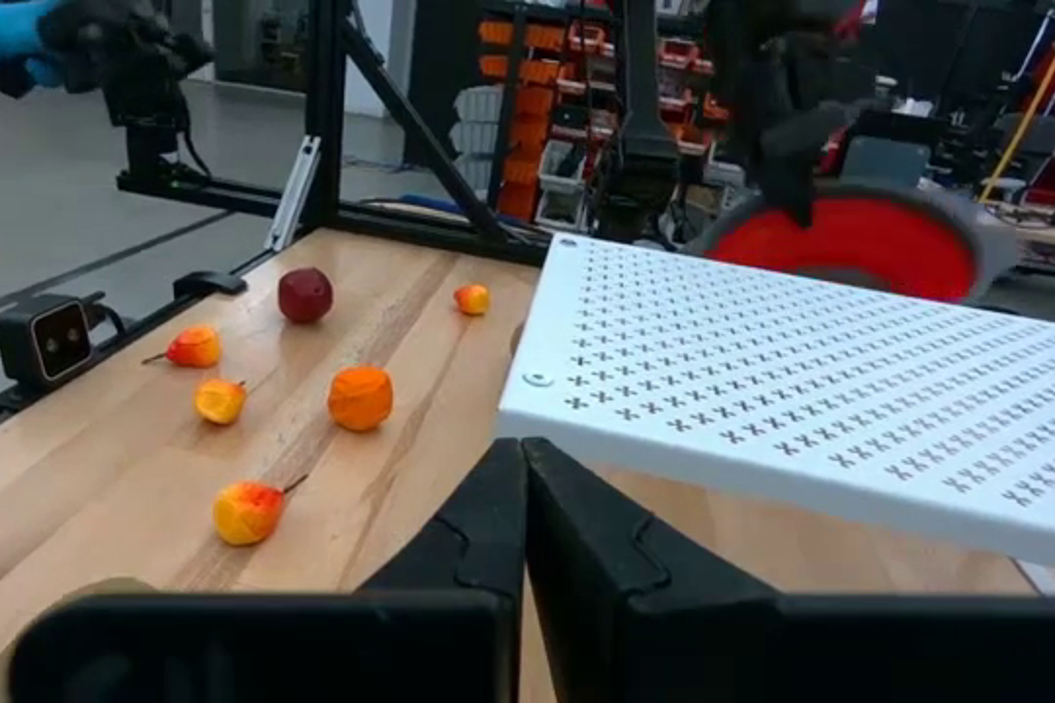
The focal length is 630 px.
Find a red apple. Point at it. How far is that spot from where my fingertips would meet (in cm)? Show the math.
Where the fingertips would meet: at (517, 462), depth ≈ 10.9 cm
Red apple: at (303, 295), depth ≈ 52.7 cm
Forward = object depth - fingertip depth = 52.7 - 10.9 = 41.8 cm
Right of the fingertips ≈ -13.8 cm
Down from the fingertips ≈ -6.8 cm
Total distance = sqrt(forward^2 + right^2 + down^2) = sqrt(41.8^2 + (-13.8)^2 + (-6.8)^2) = 44.5 cm
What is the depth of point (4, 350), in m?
0.384
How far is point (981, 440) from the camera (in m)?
0.208
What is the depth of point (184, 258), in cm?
289.6
